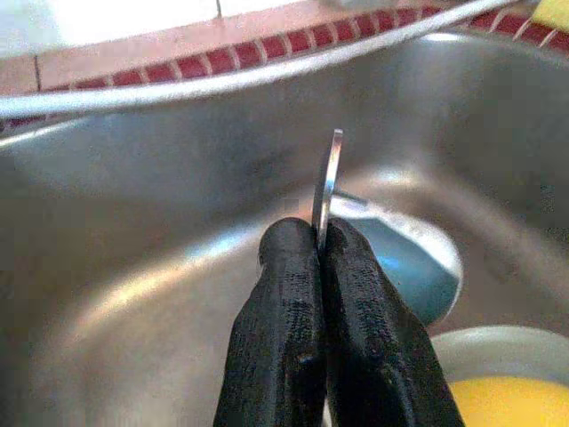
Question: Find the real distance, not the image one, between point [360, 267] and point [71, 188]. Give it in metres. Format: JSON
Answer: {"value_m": 0.193}

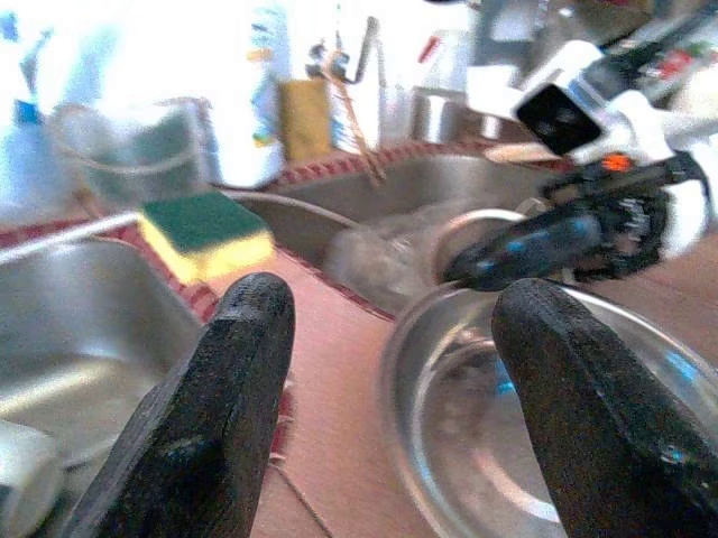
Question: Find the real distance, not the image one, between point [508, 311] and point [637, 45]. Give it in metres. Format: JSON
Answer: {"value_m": 0.206}

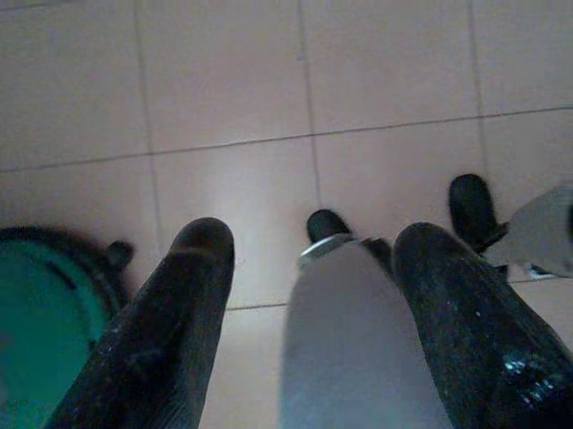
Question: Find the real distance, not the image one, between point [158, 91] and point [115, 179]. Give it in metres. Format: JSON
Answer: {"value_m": 0.174}

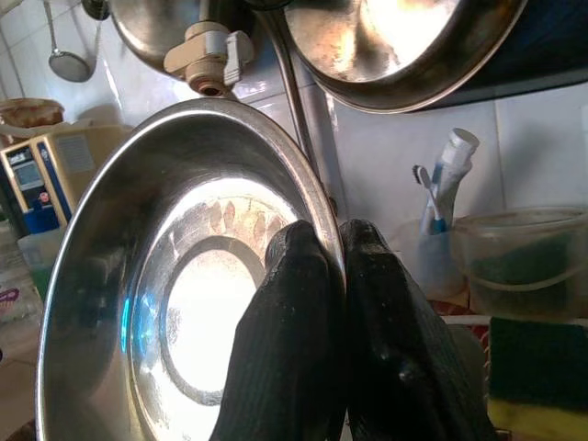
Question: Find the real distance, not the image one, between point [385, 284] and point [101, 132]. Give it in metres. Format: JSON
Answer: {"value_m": 0.557}

